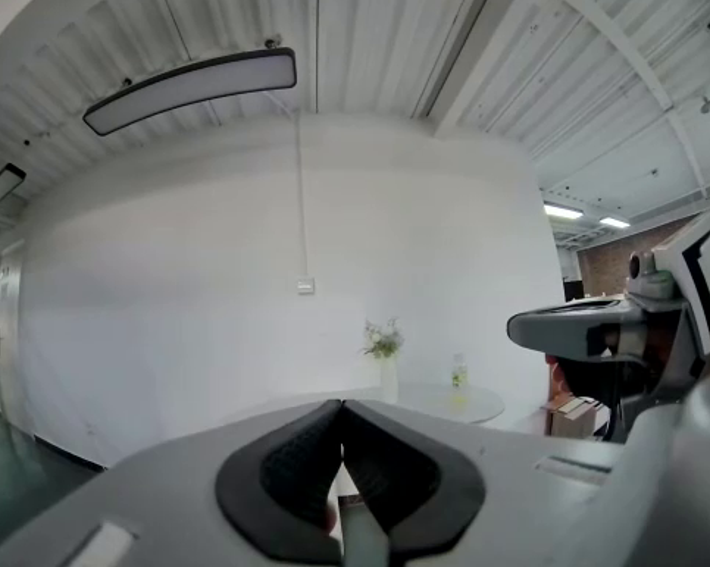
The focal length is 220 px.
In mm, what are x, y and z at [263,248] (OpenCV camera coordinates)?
(-498, -194, 1153)

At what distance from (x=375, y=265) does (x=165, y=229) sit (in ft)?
4.284

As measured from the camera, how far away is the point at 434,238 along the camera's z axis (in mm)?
1302

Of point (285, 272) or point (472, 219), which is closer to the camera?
point (285, 272)

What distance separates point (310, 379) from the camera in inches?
42.09

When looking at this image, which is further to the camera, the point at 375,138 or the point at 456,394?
the point at 375,138

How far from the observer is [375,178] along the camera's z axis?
1324 mm

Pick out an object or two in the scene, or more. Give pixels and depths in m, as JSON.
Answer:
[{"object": "table", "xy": [444, 398], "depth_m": 0.854}]

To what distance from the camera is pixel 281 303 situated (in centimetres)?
111.6

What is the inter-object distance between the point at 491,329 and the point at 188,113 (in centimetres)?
247.3

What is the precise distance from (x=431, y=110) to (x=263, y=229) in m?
1.527

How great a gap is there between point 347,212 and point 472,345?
1.083m

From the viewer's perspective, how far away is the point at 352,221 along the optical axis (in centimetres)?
124.9

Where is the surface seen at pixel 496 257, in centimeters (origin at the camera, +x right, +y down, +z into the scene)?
(93.8, -17.8, 134.8)

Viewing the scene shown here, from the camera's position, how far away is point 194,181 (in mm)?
1165

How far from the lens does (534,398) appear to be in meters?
1.226

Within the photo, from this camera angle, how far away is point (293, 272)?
1.153 meters

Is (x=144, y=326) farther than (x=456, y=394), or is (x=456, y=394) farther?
(x=144, y=326)
